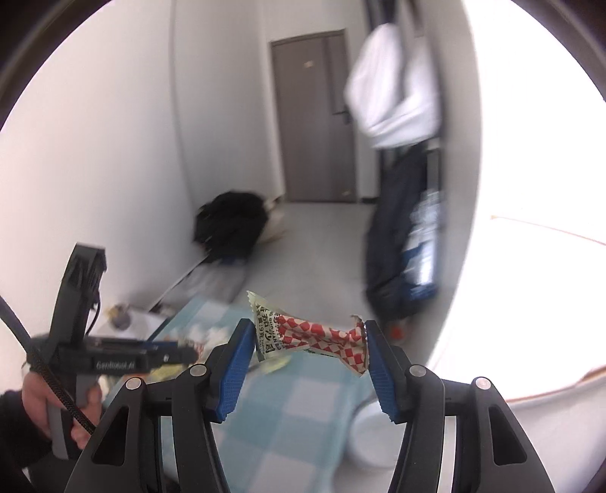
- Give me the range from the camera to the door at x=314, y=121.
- 214 centimetres
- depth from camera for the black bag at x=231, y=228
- 124 centimetres
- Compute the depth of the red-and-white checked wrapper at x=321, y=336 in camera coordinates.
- 11 centimetres
